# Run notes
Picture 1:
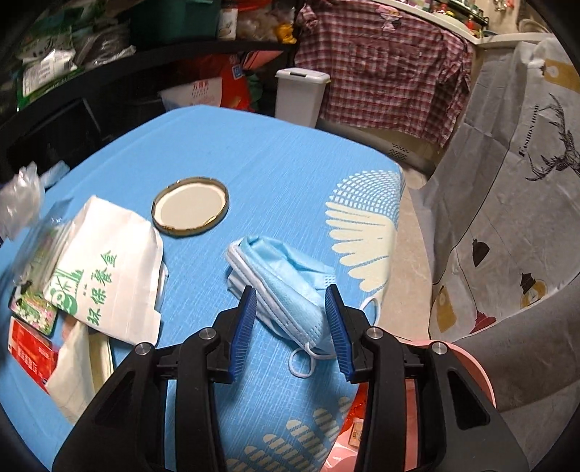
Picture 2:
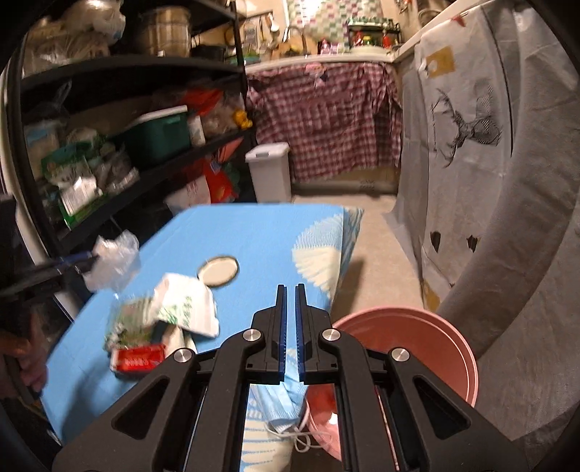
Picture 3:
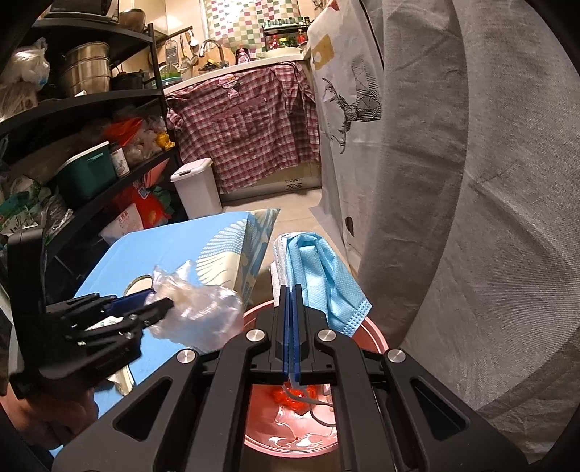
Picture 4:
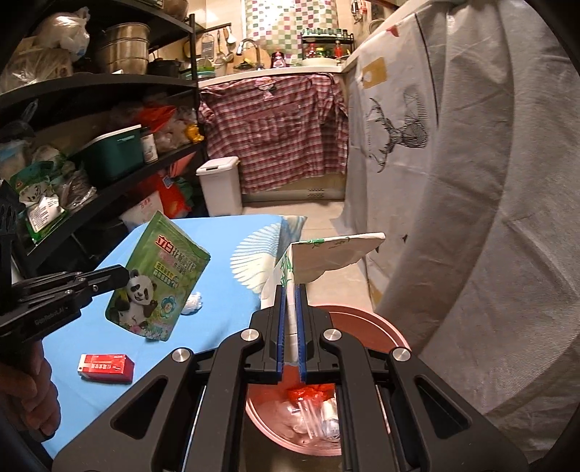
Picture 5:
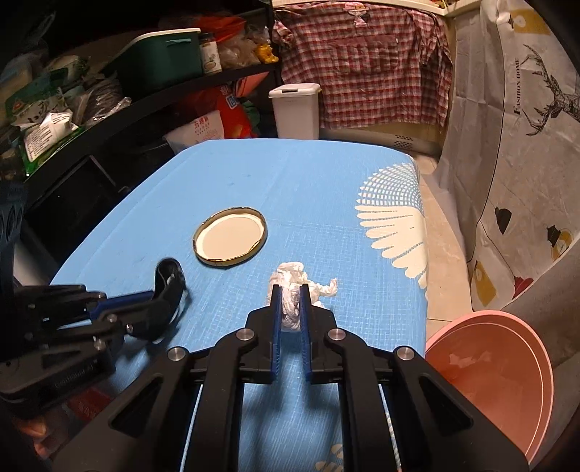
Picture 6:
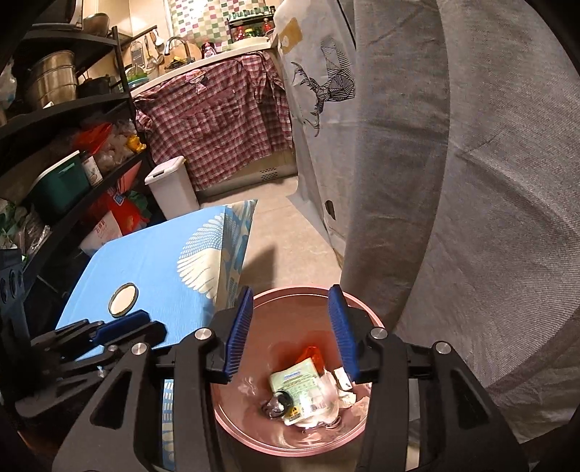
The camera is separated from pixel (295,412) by 0.314 m.
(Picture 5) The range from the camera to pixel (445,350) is 0.183 m.
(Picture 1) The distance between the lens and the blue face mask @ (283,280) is 0.136 m.
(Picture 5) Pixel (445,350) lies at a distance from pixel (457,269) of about 0.444 m.
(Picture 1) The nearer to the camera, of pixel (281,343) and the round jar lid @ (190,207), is pixel (281,343).
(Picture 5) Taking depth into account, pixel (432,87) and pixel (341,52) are 0.433 m apart.
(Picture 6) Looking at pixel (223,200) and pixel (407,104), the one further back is pixel (223,200).
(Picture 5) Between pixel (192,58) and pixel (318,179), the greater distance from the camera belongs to pixel (192,58).
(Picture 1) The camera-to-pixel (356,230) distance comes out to 0.207 m.
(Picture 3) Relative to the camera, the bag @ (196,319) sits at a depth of 0.156 m.
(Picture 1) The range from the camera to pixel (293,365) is 0.123 m.
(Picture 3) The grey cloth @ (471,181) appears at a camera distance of 0.151 m.
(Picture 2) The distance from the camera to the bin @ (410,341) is 0.308 m.
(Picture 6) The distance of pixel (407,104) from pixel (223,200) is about 1.218 m.
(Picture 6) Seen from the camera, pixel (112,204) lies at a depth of 0.736 m.
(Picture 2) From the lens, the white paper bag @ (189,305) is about 0.267 m away.
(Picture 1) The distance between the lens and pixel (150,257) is 0.134 m.
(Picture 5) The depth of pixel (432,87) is 0.671 m.
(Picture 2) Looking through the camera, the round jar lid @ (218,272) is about 0.372 m away.
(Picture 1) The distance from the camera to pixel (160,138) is 0.287 m.
